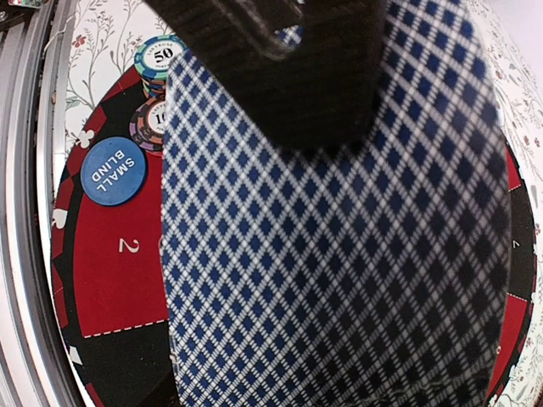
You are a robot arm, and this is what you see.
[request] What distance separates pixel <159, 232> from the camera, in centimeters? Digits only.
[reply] 17.4
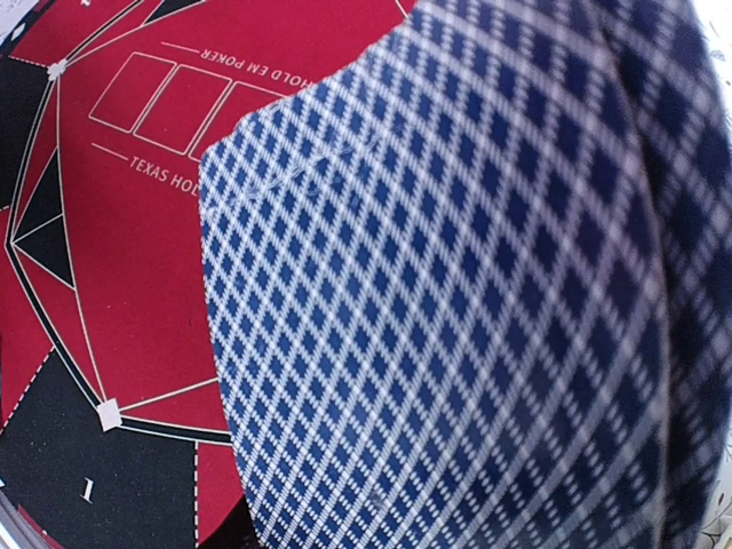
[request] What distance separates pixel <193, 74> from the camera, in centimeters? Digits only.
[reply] 16.8
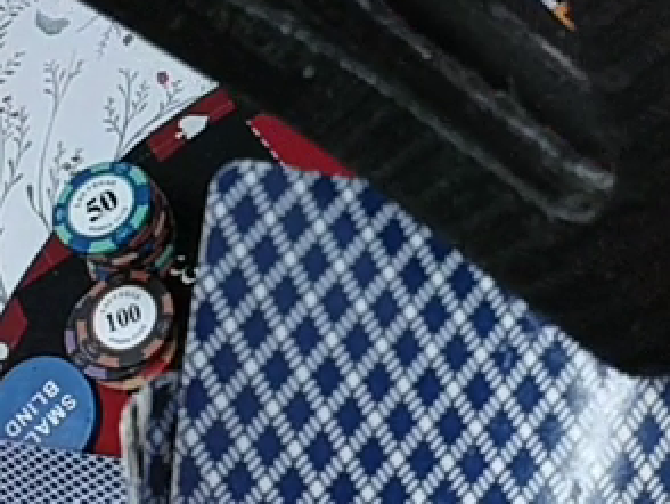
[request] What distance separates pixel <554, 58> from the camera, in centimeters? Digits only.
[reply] 6.6
